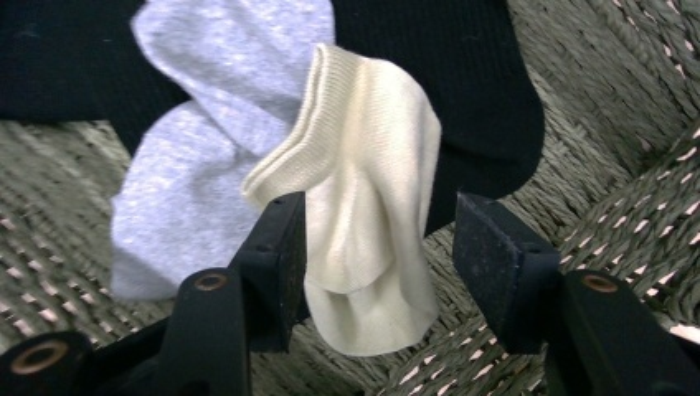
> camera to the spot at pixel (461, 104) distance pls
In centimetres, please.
The camera is 15.1 centimetres from the spot at pixel (461, 104).
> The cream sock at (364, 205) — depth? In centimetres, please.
Around 13.7 centimetres.
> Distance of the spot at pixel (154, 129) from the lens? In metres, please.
It's roughly 0.144 metres from the lens.
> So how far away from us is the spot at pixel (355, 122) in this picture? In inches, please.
The camera is 5.2 inches from the spot at pixel (355, 122).
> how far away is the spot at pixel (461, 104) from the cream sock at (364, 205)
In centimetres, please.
~6.1 centimetres
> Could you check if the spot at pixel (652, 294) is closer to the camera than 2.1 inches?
No.
